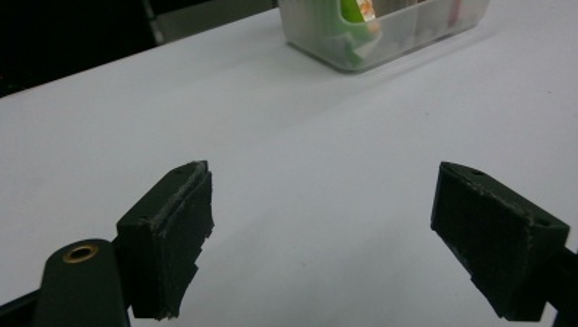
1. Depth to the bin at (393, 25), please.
28.8 centimeters
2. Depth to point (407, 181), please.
20.2 centimeters
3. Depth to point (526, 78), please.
27.8 centimeters
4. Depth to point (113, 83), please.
34.3 centimeters
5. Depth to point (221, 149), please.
24.4 centimeters
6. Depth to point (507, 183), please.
19.3 centimeters
